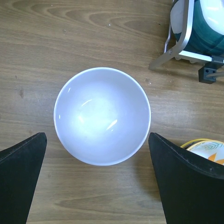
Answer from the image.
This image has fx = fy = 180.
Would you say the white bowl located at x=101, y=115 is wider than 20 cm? no
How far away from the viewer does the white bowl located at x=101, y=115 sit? 26.1 cm
